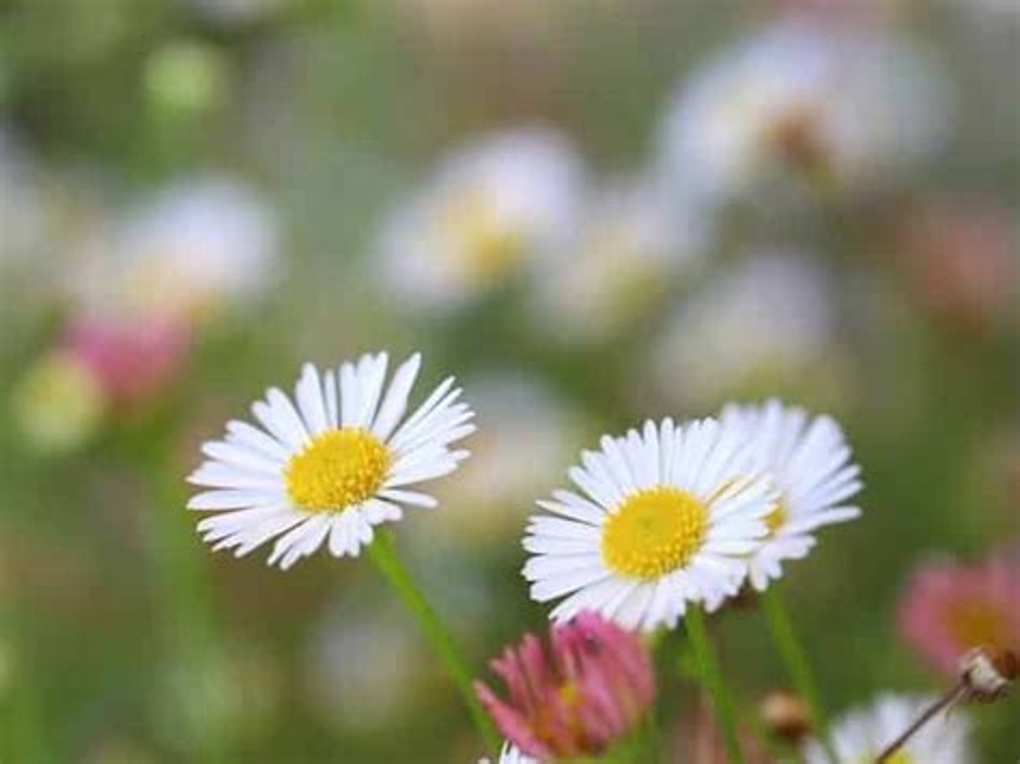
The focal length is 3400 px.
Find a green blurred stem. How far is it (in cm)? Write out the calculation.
Pixel: (431, 631)
Opposite edges: (377, 532), (498, 750)
Apparent size = √((498 - 377)² + (750 - 532)²) = 249 px
True size ≈ 1.6 cm
Distance from the camera = focal length × true size / apparent size = 3400 × 1.6 / 249 = 21.8 cm
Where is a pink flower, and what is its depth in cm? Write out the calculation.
Pixel: (128, 354)
Opposite edges: (65, 347), (186, 358)
Apparent size = √((186 - 65)² + (358 - 347)²) = 121 px
True size ≈ 1.3 cm
Distance from the camera = focal length × true size / apparent size = 3400 × 1.3 / 121 = 36.5 cm
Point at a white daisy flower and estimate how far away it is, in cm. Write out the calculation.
Pixel: (328, 461)
Opposite edges: (199, 524), (465, 403)
Apparent size = √((465 - 199)² + (524 - 403)²) = 292 px
True size ≈ 1.9 cm
Distance from the camera = focal length × true size / apparent size = 3400 × 1.9 / 292 = 22.1 cm
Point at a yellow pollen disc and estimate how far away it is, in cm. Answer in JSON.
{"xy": [336, 470], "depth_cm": 22.3}
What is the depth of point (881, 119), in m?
0.45
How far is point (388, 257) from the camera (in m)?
0.47
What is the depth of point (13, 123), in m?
0.50
